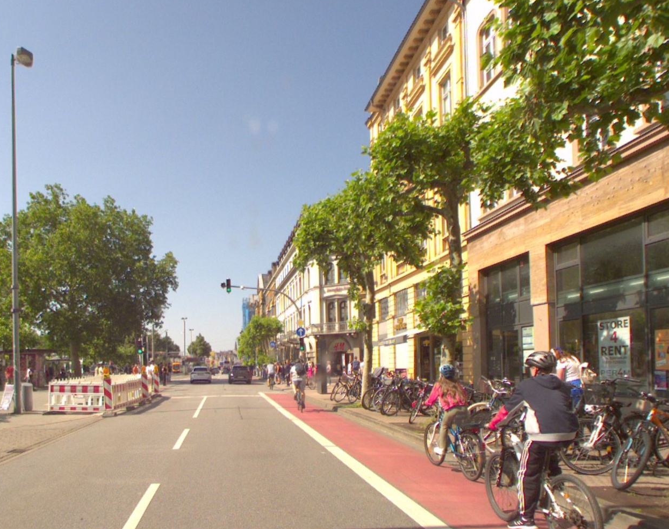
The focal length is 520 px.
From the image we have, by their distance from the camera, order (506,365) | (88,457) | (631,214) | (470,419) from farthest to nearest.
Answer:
(506,365), (631,214), (88,457), (470,419)

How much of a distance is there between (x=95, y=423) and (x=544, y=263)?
13.5 metres

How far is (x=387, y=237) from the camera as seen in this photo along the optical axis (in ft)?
47.4

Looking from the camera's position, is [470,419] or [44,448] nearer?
[470,419]

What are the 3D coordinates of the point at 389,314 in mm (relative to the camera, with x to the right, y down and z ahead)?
(2795, 2833, 30370)

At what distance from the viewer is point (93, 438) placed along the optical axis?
1018 cm

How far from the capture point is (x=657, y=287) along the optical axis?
43.0ft

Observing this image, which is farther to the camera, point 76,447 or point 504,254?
point 504,254

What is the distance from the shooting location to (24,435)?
10.6 meters

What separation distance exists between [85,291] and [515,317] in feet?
109

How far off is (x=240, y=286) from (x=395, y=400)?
18785 millimetres

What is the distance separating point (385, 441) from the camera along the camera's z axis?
1036 centimetres

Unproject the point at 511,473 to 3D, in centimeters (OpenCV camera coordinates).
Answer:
(160, 192, 503)

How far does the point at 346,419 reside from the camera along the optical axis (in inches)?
560

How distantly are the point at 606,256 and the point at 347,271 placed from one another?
30.2 feet

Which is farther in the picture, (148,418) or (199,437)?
(148,418)

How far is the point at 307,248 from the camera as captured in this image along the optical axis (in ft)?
57.0

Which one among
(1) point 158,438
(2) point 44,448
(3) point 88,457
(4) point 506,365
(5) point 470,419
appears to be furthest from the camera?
(4) point 506,365

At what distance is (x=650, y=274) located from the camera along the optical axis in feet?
44.0

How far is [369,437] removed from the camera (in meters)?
10.8

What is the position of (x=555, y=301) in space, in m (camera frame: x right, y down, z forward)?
(5.91, 1.15, 16.30)

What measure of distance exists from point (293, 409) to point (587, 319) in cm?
856

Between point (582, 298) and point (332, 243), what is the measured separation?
266 inches
